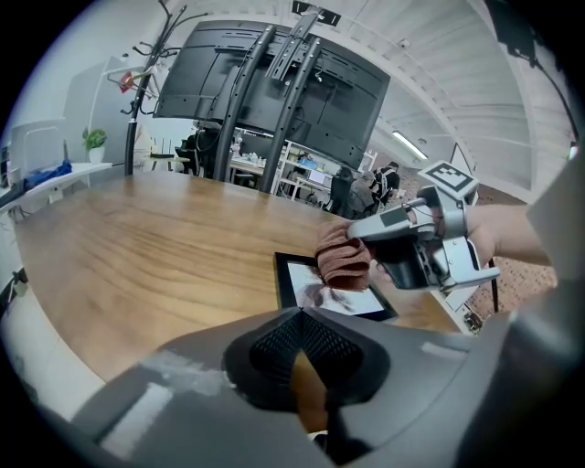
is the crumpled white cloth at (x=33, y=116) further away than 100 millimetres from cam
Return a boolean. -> I can't find the crumpled white cloth in this picture.
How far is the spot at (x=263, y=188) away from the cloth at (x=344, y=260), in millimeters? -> 491 millimetres
